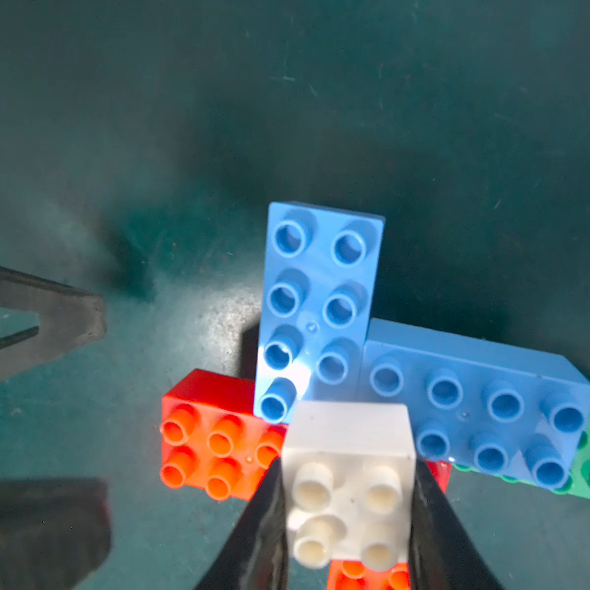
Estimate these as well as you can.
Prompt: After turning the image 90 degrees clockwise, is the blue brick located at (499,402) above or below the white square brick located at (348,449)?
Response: Below

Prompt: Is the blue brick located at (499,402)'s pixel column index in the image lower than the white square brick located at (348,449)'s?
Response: No

